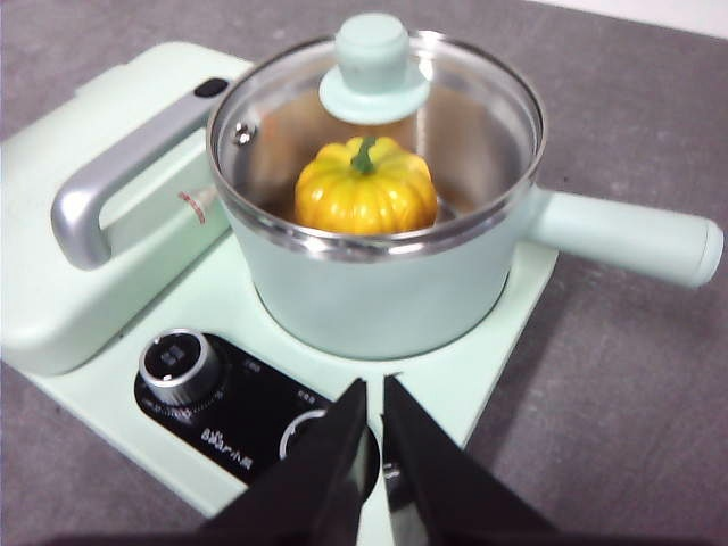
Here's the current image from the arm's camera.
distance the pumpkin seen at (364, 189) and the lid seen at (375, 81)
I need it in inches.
2.8
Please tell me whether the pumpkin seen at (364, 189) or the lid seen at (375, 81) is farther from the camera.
pumpkin
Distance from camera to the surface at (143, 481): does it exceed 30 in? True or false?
false
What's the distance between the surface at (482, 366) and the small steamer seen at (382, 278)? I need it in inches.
3.3
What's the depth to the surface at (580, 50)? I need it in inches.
21.7
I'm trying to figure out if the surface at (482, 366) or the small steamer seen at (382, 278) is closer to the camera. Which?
small steamer seen at (382, 278)
